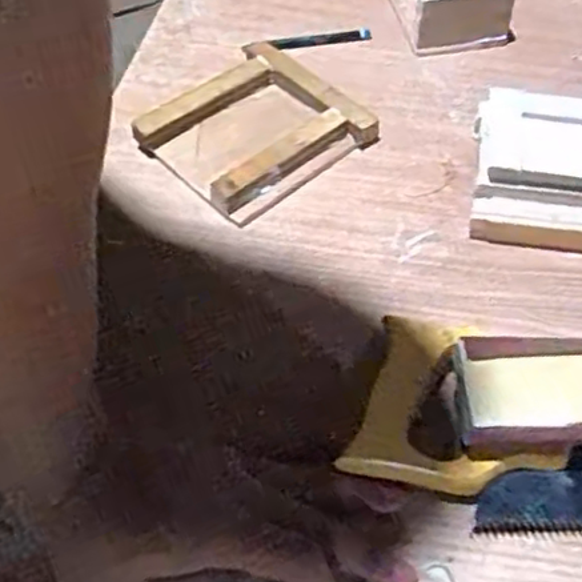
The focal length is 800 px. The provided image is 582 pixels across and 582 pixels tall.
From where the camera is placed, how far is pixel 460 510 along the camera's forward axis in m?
0.408

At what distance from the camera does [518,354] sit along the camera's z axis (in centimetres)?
41.0

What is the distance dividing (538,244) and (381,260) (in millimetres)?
103

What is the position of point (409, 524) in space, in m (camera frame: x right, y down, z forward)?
(0.060, 0.115, 0.405)

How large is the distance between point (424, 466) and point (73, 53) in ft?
0.852

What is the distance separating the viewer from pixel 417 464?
0.403m

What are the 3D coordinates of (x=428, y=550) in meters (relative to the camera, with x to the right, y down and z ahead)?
(0.068, 0.126, 0.399)

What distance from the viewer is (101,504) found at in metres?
0.378

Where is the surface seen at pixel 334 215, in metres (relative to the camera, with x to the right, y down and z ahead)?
(0.031, -0.052, 0.534)

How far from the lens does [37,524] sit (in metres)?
0.373

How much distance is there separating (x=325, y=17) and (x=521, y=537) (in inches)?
17.40

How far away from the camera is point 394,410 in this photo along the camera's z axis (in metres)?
0.417

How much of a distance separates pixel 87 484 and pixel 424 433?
163mm

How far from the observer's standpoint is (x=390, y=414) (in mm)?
416

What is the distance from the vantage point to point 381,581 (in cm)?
39.3

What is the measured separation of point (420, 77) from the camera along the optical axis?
610 mm

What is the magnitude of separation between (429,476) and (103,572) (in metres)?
0.156

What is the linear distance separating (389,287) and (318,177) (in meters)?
0.105
